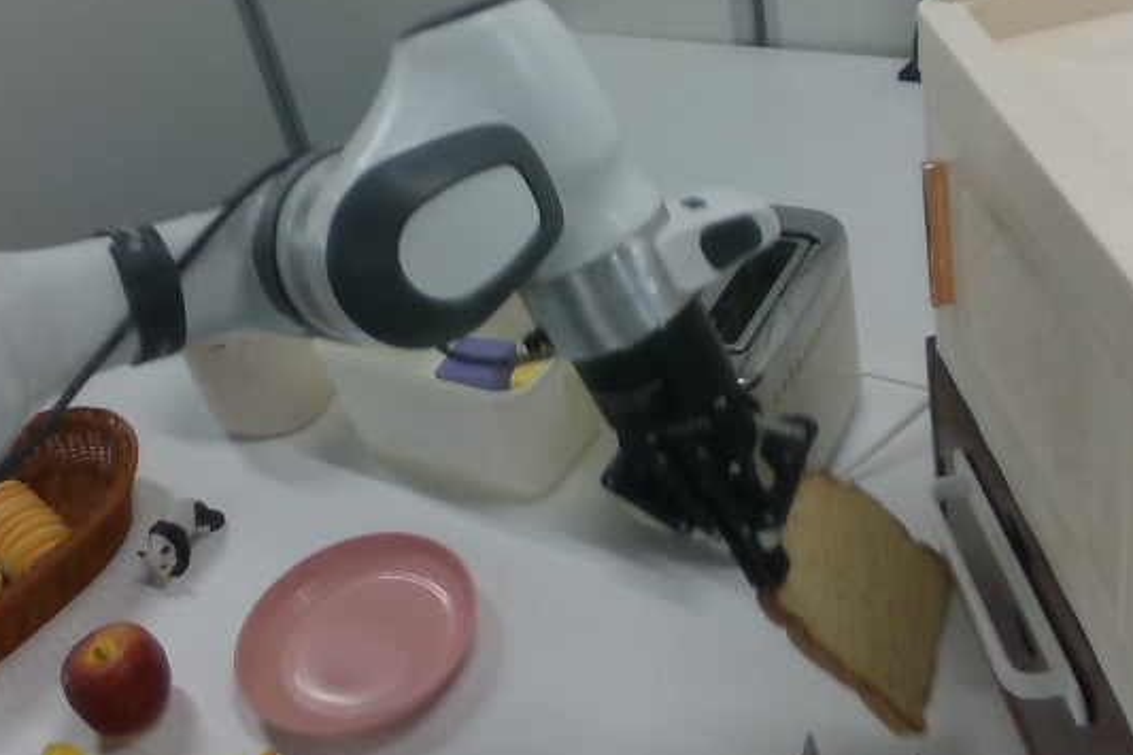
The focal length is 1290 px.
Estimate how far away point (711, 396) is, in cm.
64.8
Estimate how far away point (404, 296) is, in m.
0.550
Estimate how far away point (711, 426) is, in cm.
66.6
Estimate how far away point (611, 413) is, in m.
0.659
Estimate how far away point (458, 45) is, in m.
0.576
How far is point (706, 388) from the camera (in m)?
0.647
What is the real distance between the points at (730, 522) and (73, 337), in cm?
35.7
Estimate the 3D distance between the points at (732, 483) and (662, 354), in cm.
9.3
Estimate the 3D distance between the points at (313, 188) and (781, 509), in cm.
29.5
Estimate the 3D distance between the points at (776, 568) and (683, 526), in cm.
5.5
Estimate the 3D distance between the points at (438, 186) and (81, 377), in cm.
19.0
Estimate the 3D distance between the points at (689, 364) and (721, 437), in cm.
5.1
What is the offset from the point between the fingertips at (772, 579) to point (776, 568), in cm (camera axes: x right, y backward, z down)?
-0.1, 1.6, -0.9
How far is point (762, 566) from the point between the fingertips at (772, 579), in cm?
2.3
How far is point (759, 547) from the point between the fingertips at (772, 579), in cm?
3.1
